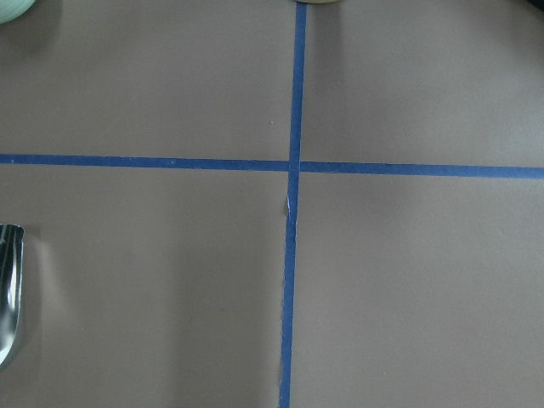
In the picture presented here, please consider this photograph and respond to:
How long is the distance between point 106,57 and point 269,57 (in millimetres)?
164

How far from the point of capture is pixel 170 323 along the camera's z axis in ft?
1.239

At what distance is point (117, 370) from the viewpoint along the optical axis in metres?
0.381

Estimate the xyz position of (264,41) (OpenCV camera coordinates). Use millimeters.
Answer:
(-8, -156, 379)

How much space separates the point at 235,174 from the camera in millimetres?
377

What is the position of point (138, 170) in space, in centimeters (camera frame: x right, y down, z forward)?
(-13.3, -3.2, 38.7)

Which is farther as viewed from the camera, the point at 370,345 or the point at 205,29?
the point at 205,29

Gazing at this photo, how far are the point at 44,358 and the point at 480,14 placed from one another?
0.532m

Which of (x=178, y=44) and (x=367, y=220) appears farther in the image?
(x=178, y=44)

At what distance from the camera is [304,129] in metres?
0.372

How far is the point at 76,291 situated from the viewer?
0.389m

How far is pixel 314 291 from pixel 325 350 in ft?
0.178

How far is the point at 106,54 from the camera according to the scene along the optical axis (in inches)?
15.55

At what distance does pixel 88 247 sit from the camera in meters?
0.389

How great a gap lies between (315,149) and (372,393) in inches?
9.04

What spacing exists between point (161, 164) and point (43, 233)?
0.139m

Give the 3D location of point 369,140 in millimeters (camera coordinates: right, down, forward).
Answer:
(89, -58, 365)

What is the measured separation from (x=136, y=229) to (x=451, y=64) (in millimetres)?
336

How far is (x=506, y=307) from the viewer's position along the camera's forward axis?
0.347 meters

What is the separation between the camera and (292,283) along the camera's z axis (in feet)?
1.204
